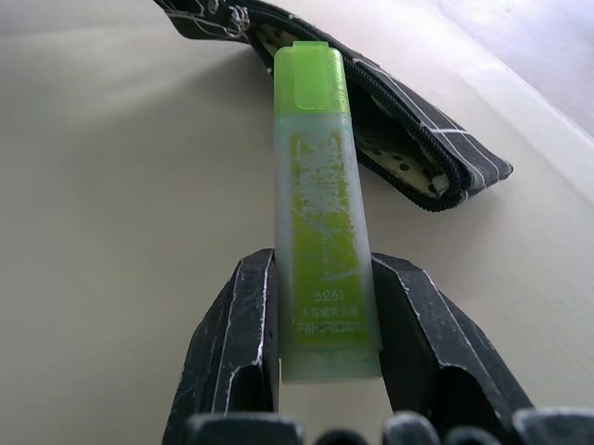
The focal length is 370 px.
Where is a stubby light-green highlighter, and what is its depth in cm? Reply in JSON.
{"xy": [330, 342], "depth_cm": 7.7}
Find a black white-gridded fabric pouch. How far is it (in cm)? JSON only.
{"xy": [448, 152], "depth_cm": 15.8}
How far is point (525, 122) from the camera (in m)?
0.26
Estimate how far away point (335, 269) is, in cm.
8.4
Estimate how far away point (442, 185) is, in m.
0.16
